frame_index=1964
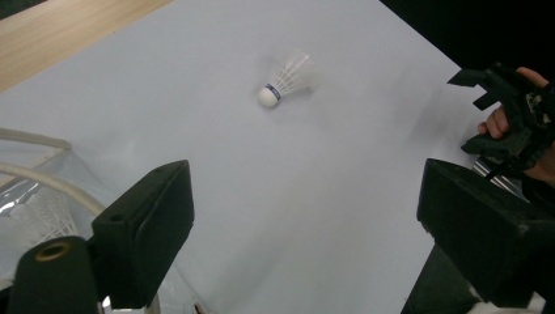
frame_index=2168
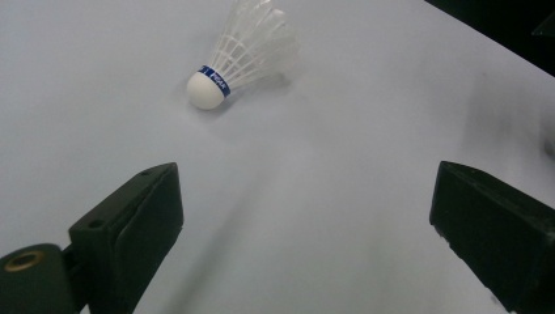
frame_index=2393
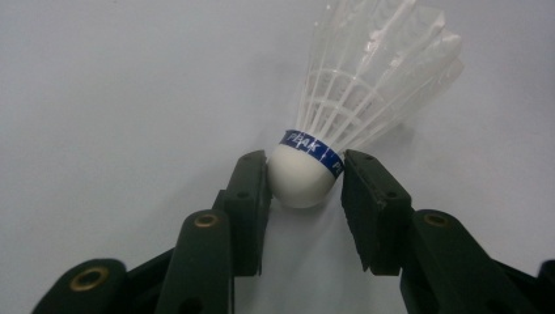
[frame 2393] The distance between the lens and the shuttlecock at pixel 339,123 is 9.0 cm.
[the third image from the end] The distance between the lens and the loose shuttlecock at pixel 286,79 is 36.4 cm.
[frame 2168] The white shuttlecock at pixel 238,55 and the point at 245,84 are 2.2 cm apart.
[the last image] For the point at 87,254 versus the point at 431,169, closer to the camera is the point at 87,254.
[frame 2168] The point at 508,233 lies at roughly 5.9 cm from the camera.
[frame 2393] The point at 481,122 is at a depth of 15.8 cm.
